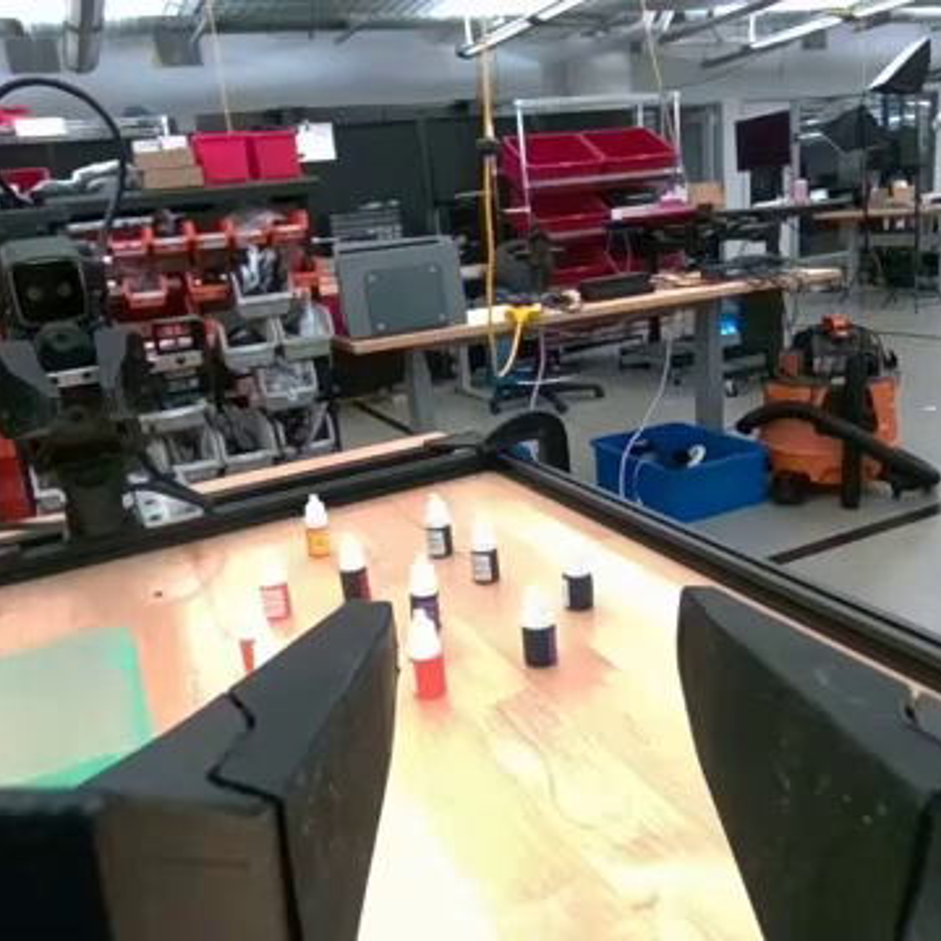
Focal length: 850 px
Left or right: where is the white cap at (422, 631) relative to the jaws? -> left
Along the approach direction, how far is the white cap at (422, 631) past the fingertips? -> 30.1 centimetres
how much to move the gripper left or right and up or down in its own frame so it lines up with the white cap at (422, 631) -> 3.1 centimetres to the left; 18.3 centimetres down
